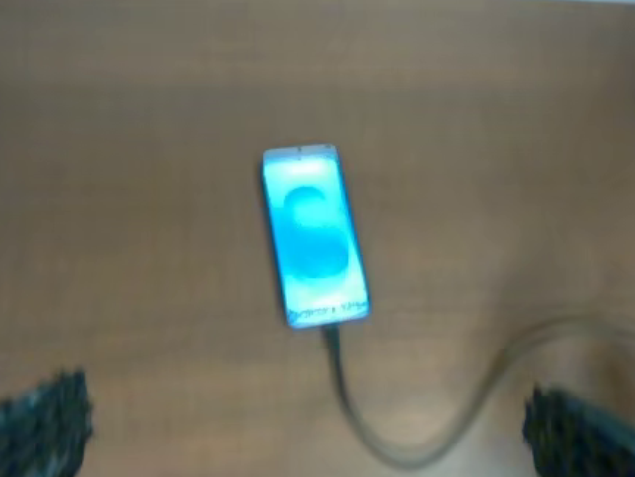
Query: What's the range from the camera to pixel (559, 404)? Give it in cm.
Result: Roughly 8.9 centimetres from the viewpoint.
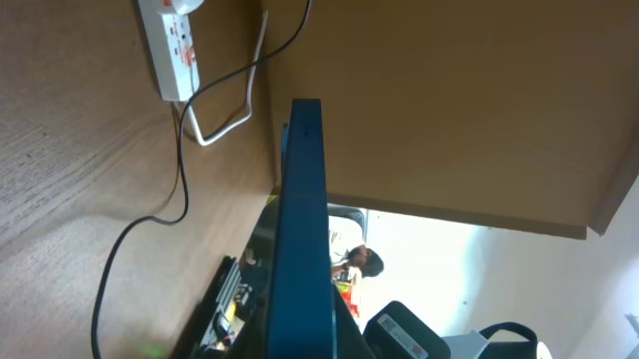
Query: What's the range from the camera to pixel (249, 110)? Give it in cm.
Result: Roughly 70.9 centimetres from the viewpoint.
